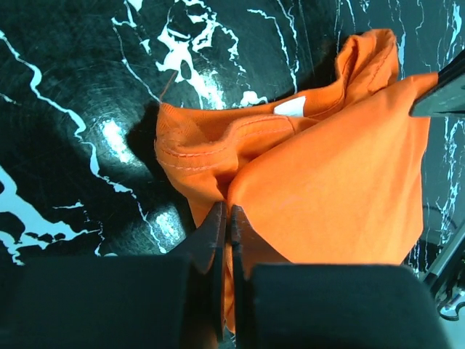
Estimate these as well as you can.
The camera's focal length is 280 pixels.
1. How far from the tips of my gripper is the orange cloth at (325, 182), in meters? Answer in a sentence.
The gap between the jaw tips and the orange cloth at (325, 182) is about 0.069 meters.
